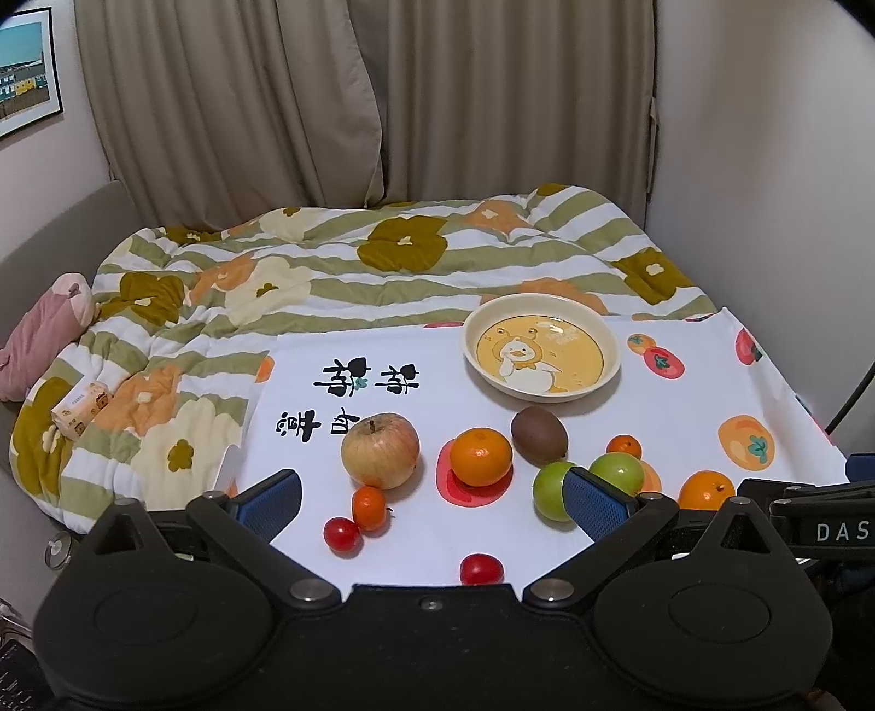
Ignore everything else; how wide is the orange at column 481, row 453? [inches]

~2.2 in

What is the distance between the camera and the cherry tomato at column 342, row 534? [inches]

~12.8 in

